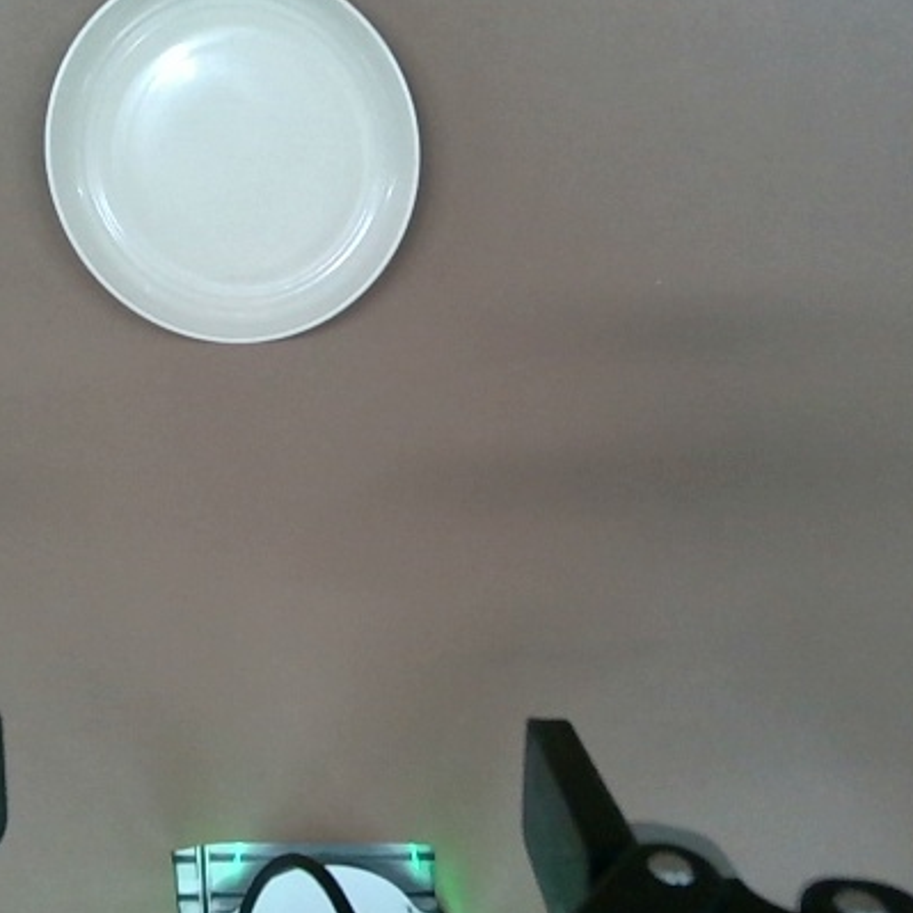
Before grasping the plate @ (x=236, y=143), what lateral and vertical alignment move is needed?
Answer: The sideways and vertical offset from the gripper's axis to the plate @ (x=236, y=143) is 37 mm to the left and 171 mm up.
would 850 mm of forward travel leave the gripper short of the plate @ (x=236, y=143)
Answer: nope
